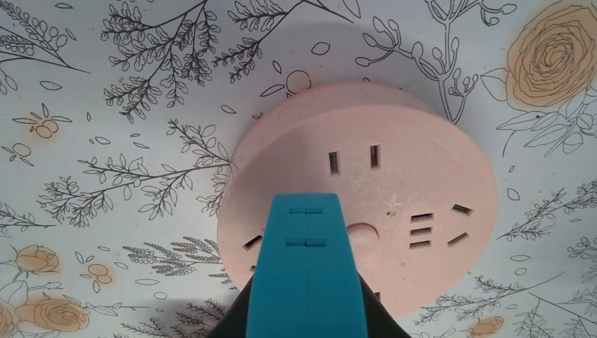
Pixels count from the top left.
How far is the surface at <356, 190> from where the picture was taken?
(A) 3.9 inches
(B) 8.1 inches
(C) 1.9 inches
A
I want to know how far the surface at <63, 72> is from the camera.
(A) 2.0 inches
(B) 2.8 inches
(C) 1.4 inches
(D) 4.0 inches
D
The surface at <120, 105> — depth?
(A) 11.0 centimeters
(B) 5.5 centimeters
A
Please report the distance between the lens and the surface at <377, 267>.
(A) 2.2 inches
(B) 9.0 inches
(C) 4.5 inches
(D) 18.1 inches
C
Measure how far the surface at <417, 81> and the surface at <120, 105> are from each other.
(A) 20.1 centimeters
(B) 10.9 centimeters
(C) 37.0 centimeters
B
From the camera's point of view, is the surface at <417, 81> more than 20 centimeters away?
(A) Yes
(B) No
B
